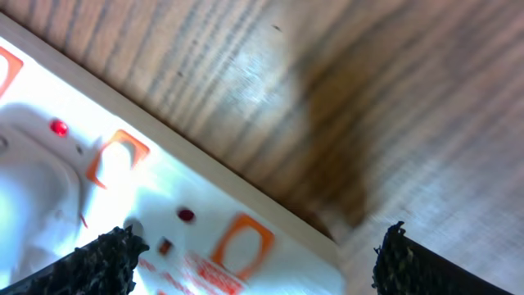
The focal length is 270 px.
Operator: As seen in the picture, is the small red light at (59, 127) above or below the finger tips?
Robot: above
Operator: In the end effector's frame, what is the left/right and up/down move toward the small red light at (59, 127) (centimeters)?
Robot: 7.1 cm to the left; 3.9 cm up
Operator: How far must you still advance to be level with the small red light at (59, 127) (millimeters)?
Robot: 15 mm
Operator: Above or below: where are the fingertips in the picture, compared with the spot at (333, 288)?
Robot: above
